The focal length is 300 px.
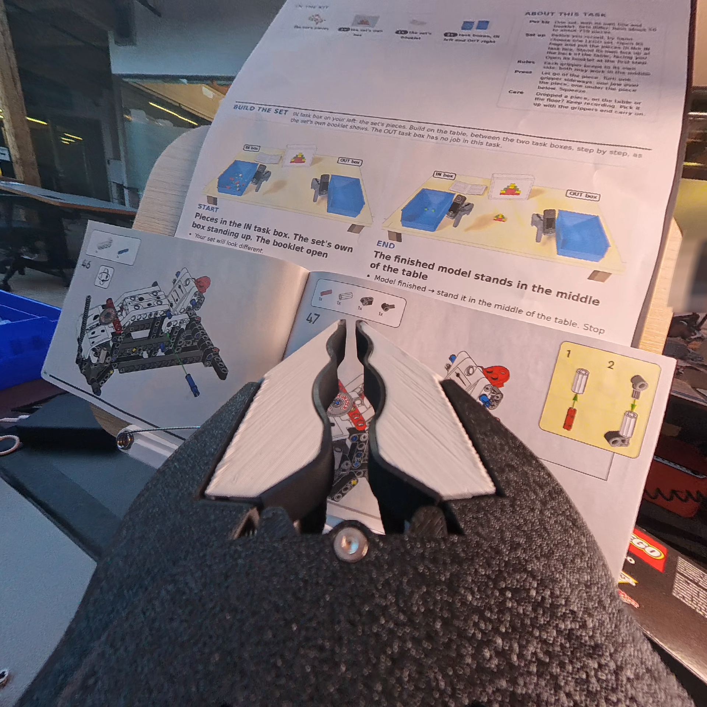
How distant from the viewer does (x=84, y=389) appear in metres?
0.21

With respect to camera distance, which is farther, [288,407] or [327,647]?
[288,407]

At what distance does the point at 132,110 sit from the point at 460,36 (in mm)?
6638

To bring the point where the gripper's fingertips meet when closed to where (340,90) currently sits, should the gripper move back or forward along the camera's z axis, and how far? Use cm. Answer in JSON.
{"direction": "forward", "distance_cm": 4.9}

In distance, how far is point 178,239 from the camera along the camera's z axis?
7.89 inches

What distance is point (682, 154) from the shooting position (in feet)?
0.50

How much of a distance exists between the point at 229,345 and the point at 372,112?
0.18 meters

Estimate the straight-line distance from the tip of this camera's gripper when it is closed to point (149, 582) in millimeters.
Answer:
120

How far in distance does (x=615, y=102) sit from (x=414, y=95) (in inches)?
4.48

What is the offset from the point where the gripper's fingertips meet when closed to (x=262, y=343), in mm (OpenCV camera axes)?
(-54, 8, 24)

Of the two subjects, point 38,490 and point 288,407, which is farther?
point 38,490

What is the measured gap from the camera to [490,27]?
0.20 m

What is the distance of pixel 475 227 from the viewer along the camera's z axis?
0.17 metres

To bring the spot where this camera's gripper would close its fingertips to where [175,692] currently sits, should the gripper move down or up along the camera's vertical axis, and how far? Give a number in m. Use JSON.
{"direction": "down", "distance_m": 0.057}

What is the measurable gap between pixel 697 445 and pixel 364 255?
2.24m

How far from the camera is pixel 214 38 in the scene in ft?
11.85

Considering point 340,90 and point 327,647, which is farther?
point 340,90

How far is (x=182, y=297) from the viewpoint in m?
0.19

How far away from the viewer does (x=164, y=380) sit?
0.19m

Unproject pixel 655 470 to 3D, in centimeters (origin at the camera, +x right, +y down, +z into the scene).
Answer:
(139.6, 54.1, 137.2)

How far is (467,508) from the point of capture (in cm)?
6.1

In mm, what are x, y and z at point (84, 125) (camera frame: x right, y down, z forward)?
(-4059, -3441, 4482)

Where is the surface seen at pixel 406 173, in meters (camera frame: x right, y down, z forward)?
(0.032, -0.109, 0.179)

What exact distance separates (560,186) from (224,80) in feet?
17.27

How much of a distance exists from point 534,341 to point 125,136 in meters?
6.79

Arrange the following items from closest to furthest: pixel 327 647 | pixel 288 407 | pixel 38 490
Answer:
1. pixel 327 647
2. pixel 288 407
3. pixel 38 490

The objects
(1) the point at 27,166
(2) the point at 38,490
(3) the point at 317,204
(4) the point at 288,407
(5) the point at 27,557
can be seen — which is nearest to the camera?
(4) the point at 288,407
